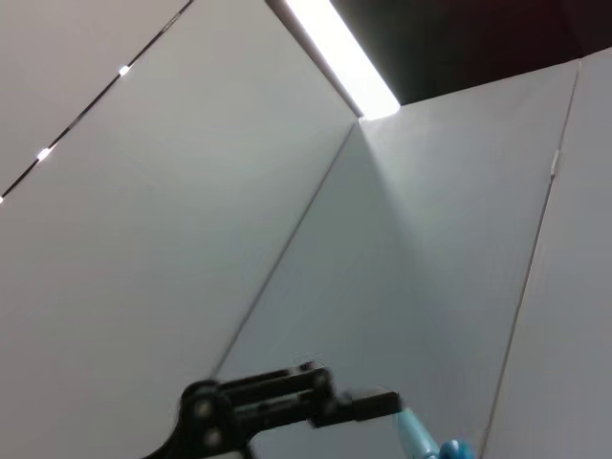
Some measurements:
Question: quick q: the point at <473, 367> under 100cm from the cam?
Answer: yep

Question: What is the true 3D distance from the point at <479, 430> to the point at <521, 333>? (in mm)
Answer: Somewhere around 102mm.

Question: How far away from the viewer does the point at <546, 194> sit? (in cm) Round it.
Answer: Close to 66cm.

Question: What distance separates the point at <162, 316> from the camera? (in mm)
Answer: Somewhere near 778mm.

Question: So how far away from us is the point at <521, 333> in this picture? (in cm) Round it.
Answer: Roughly 56cm.

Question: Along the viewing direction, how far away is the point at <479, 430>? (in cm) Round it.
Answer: Roughly 52cm.

